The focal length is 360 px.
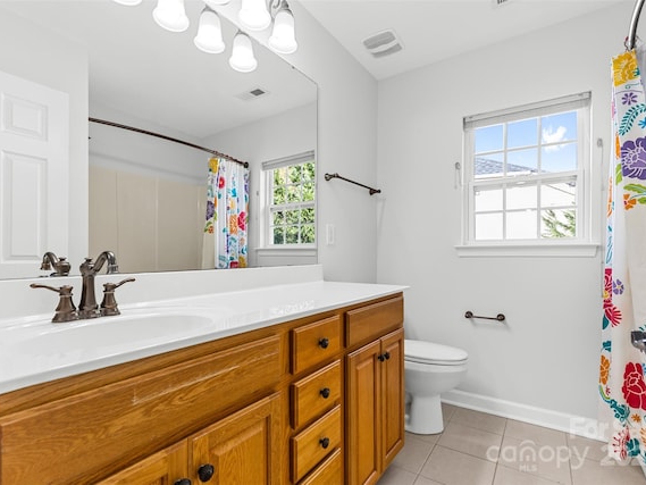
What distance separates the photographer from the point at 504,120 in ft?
7.89

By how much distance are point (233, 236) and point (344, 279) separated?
3.21 ft

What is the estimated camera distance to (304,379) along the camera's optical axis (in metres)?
1.13

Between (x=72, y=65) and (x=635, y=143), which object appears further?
(x=635, y=143)

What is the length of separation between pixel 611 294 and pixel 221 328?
1.81m

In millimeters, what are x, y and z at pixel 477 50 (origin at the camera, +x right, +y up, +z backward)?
(1044, 1297, -2444)

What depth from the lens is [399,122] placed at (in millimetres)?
2755

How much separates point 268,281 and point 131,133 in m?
0.88

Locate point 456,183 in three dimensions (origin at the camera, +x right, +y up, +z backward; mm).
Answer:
(924, 407, -2495)

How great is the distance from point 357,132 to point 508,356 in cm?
180

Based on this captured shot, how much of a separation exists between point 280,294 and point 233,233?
0.36 metres

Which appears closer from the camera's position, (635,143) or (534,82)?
(635,143)

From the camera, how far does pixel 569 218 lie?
2205mm

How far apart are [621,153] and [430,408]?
1.63 metres

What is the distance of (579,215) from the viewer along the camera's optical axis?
216 cm

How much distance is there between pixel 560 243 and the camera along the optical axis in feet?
7.08

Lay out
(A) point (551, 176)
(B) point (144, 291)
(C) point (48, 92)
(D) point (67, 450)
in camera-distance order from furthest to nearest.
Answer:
1. (A) point (551, 176)
2. (B) point (144, 291)
3. (C) point (48, 92)
4. (D) point (67, 450)

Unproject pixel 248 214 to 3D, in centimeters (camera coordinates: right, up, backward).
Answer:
(-37, 14, -177)

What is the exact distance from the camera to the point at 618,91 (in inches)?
66.7

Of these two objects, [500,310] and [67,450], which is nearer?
[67,450]

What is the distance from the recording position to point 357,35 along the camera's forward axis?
90.4 inches

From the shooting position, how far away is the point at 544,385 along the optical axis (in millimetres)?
2201

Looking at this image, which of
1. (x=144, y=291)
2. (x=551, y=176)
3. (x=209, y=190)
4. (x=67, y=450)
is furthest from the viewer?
(x=551, y=176)
